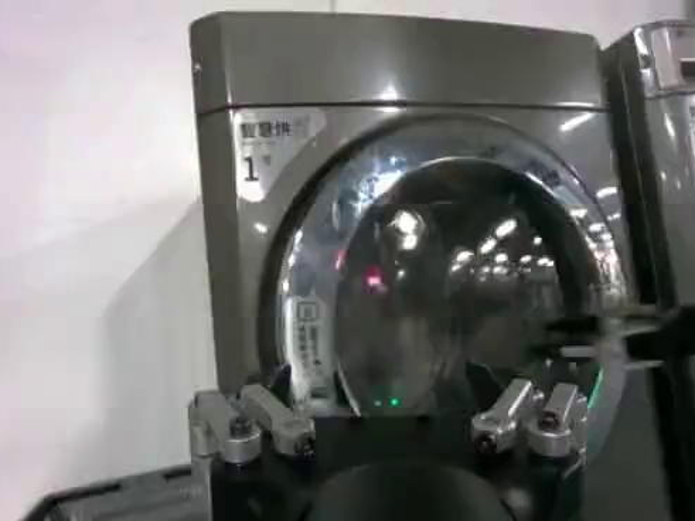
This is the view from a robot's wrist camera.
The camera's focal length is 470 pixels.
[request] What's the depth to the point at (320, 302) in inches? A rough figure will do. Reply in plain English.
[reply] The depth of the point at (320, 302) is 23 inches.
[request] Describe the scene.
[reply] A dark grey front-loading laundry machine with a round, shiny glass door stands against a white wall, with part of another machine to its right. Rows of ceiling lights reflect in the glass. Black and silver gripper parts fill the bottom of the view, and a blurry dark object is at the right.
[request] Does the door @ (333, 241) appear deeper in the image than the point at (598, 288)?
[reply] Nope
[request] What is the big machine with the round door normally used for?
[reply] Washing or drying clothes
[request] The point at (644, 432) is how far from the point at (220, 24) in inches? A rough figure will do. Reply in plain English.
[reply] Straight-line distance, the point at (220, 24) to the point at (644, 432): 37 inches.
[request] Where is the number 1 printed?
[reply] On the label at the machine's upper left
